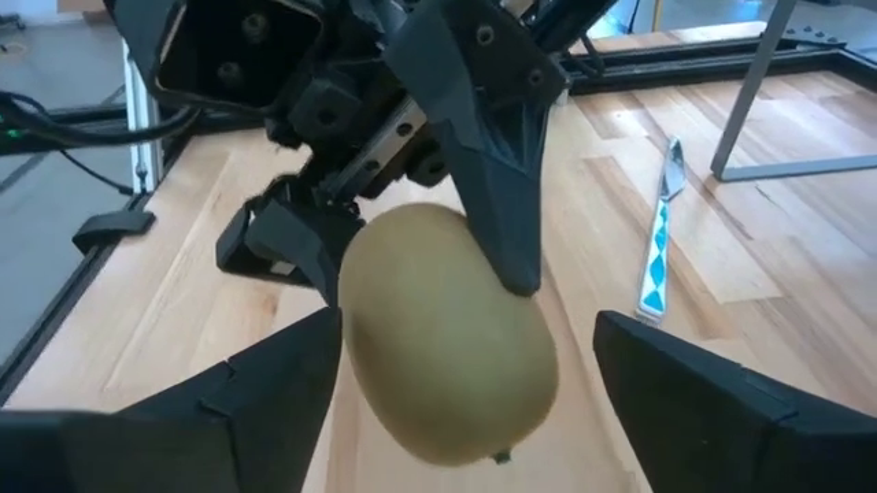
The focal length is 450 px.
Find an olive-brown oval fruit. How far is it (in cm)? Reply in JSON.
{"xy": [448, 341], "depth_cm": 9.4}
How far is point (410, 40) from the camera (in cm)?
12.1
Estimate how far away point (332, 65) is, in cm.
15.2
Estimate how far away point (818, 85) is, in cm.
46.9
